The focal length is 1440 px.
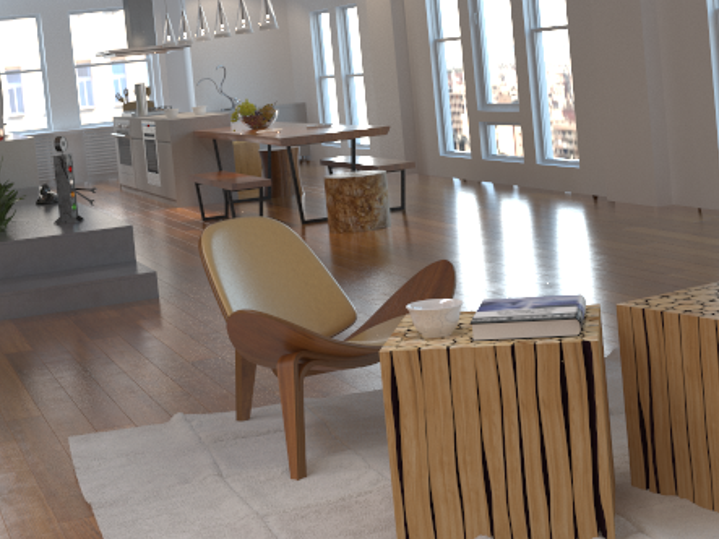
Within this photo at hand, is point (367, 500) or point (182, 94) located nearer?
point (367, 500)

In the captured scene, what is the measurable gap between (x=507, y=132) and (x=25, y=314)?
19.5ft

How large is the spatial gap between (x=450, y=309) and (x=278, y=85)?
14.6 meters

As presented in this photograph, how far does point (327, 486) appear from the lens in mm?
4374

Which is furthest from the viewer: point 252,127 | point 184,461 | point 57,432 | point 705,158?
point 252,127

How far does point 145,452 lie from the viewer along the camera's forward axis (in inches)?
193

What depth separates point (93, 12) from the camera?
17.9 m

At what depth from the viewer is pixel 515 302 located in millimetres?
3954

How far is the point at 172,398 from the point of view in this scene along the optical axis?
570 centimetres

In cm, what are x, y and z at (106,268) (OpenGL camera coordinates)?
(-151, 0, -852)

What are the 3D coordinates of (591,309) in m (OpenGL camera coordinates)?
(0.64, -0.11, -4.02)

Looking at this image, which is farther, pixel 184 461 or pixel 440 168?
pixel 440 168

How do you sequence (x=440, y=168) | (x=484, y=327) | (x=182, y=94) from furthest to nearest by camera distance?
1. (x=182, y=94)
2. (x=440, y=168)
3. (x=484, y=327)

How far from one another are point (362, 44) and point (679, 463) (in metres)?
12.1

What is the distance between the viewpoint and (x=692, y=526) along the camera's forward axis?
12.4ft

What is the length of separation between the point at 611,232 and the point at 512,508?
18.5ft

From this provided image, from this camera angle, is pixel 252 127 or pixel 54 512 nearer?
pixel 54 512

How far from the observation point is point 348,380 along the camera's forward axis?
5745 millimetres

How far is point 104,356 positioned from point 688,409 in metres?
3.45

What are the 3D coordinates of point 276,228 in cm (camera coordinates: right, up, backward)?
(-30, 15, -517)

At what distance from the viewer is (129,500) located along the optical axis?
439cm

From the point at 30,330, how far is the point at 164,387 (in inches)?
74.0

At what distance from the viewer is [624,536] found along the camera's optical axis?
3.74 meters
